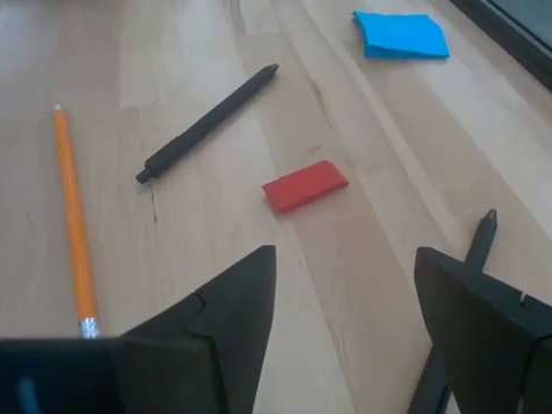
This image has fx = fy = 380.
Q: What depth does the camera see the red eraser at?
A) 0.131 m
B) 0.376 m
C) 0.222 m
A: C
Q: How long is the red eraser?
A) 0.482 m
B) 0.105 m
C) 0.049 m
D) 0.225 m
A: C
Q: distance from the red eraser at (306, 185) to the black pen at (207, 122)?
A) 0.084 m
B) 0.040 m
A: A
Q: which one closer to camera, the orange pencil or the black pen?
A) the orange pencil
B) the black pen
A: A
